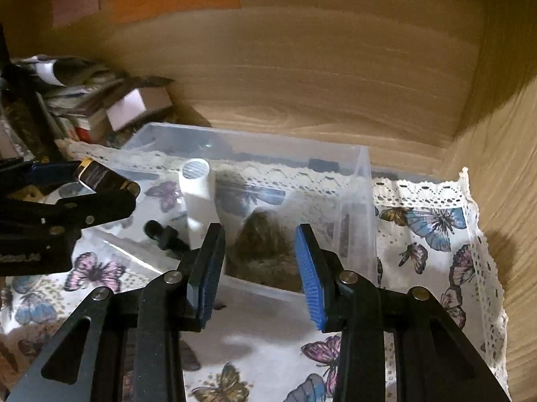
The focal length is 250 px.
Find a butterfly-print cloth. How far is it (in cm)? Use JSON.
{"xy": [267, 366], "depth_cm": 14.5}
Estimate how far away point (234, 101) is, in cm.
33.8
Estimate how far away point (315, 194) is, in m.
0.281
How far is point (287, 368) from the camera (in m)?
0.142
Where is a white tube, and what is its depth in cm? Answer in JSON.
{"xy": [197, 180], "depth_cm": 25.0}
